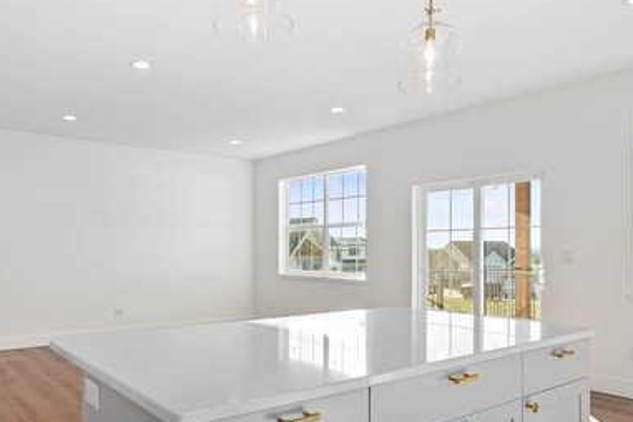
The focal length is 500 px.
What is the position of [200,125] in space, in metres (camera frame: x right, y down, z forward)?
(-1.36, -0.98, 5.82)

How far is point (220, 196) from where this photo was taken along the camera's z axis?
25.2 ft

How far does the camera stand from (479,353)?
4.98 ft

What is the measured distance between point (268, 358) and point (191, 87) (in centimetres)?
362

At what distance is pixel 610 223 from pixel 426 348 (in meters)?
3.54

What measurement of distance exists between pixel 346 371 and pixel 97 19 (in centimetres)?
287

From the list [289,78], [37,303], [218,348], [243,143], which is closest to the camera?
[218,348]

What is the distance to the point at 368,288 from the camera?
248 inches

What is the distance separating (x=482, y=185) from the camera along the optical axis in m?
5.35

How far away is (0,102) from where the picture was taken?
4636mm

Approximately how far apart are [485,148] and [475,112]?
0.39 meters

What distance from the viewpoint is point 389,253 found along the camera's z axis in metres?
6.10

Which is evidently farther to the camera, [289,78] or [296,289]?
[296,289]

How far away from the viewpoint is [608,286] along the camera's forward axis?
441cm

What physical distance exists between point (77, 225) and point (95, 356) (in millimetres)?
5486

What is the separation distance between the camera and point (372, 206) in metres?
6.33

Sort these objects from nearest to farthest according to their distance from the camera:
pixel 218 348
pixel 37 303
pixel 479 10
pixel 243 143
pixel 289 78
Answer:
pixel 218 348 → pixel 479 10 → pixel 289 78 → pixel 37 303 → pixel 243 143

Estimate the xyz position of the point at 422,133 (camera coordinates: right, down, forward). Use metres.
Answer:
(1.12, -0.82, 5.85)

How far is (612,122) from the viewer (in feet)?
14.8

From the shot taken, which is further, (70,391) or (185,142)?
(185,142)

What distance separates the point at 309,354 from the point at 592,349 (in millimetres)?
3879

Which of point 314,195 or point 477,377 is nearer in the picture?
point 477,377

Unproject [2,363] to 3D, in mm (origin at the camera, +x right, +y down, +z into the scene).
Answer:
(-3271, 1574, 4742)
